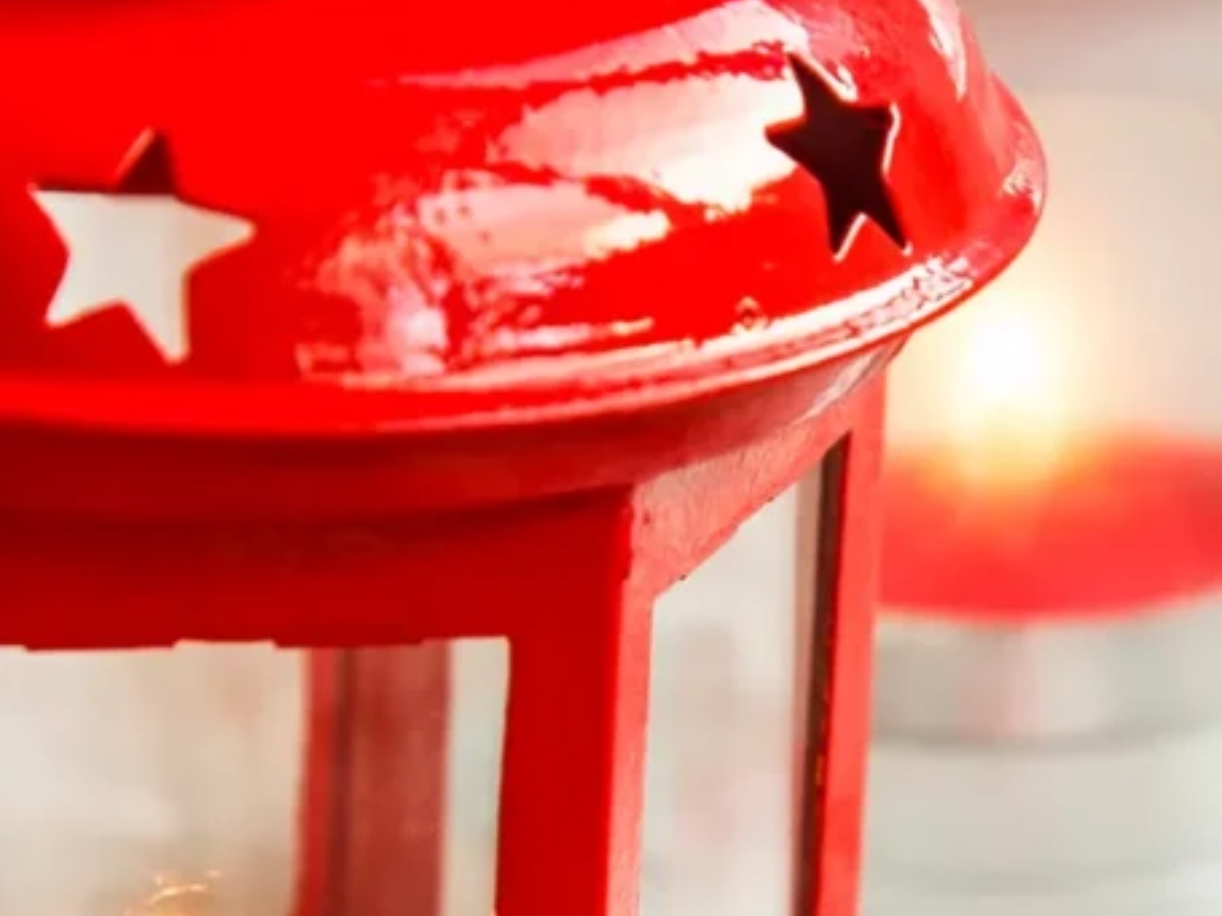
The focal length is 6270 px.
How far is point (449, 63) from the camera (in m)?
0.371
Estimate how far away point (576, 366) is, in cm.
36.6
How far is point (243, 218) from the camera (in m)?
0.362
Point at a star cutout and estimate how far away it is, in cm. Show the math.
Position in the image: (135, 245)
Edges: (151, 132), (157, 353)
Size in the image = √((157 − 151)² + (353 − 132)²) = 221 px
Actual size ≈ 1.3 cm
Depth = focal length × actual size ÷ size in the image = 6270 × 1.3 ÷ 221 = 36.9 cm
